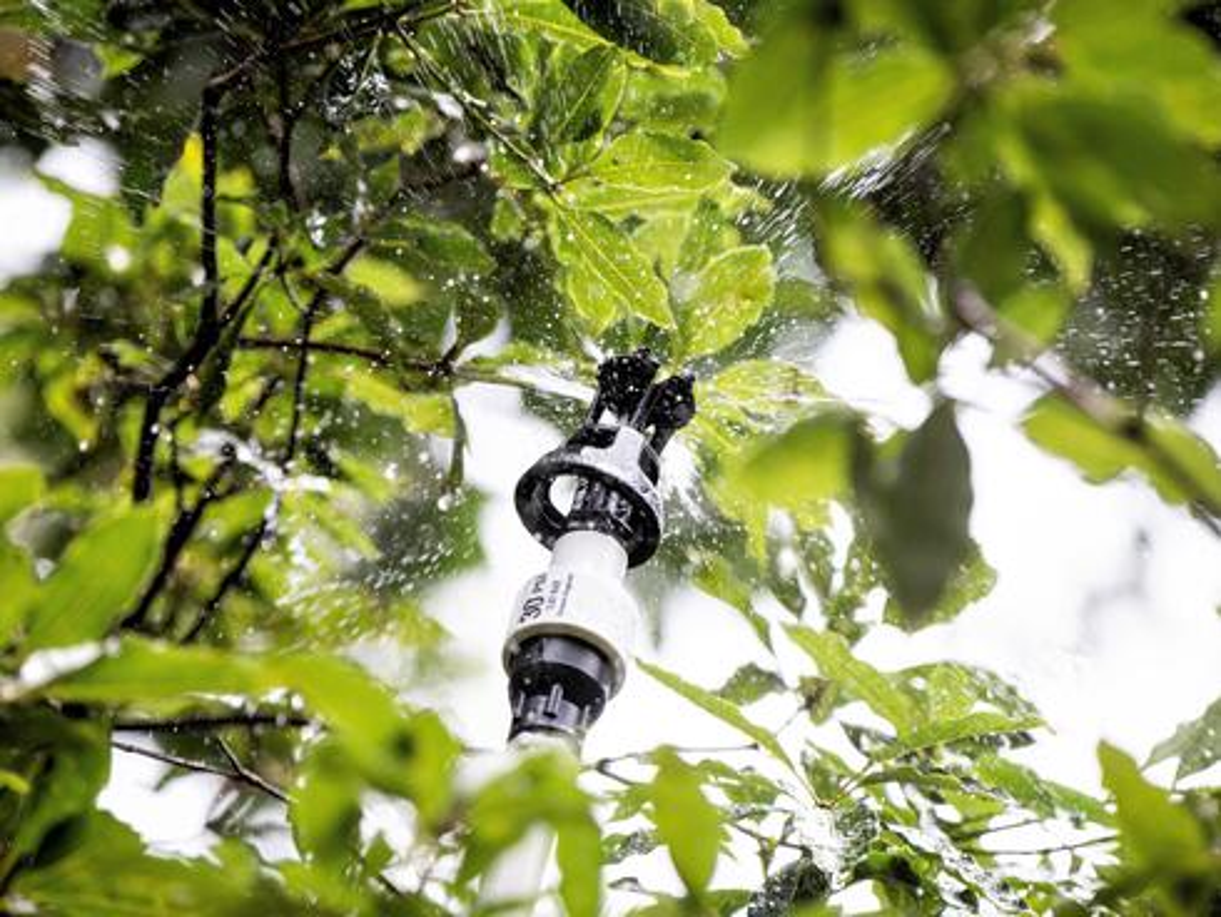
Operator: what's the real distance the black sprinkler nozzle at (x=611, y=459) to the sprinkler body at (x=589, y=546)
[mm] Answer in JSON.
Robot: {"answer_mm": 30}
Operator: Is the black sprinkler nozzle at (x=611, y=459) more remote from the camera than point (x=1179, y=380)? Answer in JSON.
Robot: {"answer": false}
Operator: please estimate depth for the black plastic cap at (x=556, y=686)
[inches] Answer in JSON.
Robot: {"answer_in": 14.5}
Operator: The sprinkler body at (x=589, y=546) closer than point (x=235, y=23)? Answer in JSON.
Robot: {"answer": true}
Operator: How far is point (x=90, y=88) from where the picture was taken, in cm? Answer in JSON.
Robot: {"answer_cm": 51.9}
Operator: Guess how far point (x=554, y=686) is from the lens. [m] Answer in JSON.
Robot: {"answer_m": 0.369}
